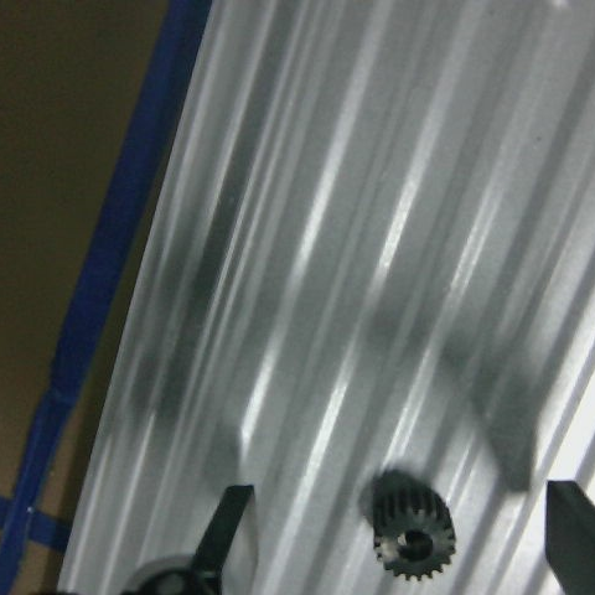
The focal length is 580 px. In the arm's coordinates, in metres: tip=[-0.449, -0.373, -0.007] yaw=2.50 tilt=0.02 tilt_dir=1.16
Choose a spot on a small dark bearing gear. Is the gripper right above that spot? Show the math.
Small dark bearing gear: pixel (414, 527)
Going straight down, the gripper lands at: (398, 505)
Error right in the image ≈ 0.004 m
Error up in the image ≈ -0.001 m
Image right, in the arm's axes = (cos(yaw), sin(yaw)) = (cos(2.50), sin(2.50)) = (-0.801, 0.598)
Image up, in the arm's axes = (-sin(yaw), cos(yaw)) = (-0.598, -0.801)
Move = error right · image right + error up · image up = 0.004 · (-0.801, 0.598) + (-0.001) · (-0.598, -0.801) = (-0.003, 0.003) m
Goal = tip + move = (-0.449, -0.373) + (-0.003, 0.003) = (-0.452, -0.370) m
Distance to move = √((-0.003)² + 0.003²) = 0.004 m
Lined up (within 0.02 m)? 0.004 < 0.02, so yes
